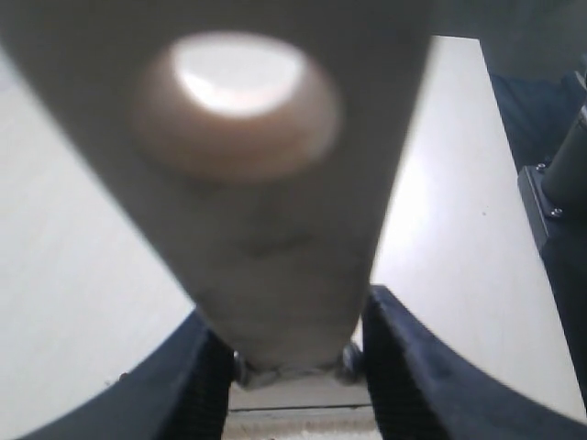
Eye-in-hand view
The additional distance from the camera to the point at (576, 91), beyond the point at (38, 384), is 58.1cm.
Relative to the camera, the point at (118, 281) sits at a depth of 40.4cm.
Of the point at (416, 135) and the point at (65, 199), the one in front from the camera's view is the point at (65, 199).
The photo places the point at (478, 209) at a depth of 47.8cm.
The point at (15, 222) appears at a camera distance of 45.3cm.
